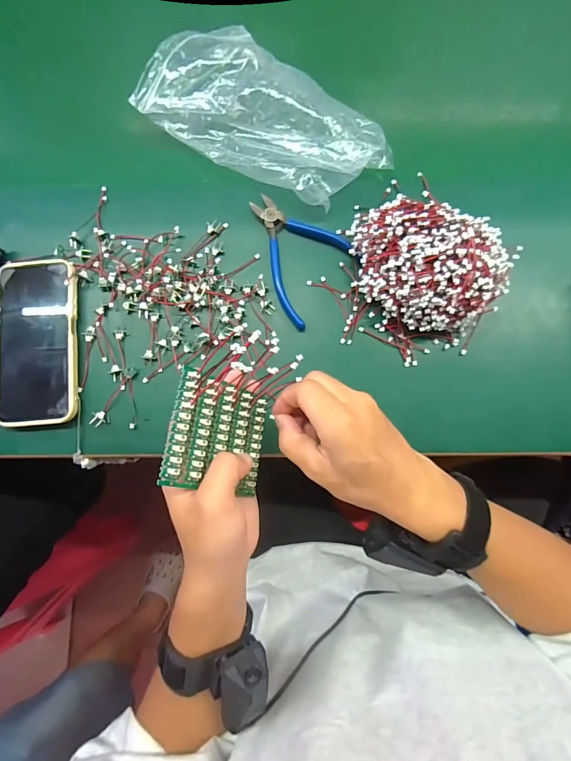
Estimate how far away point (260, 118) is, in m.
0.360
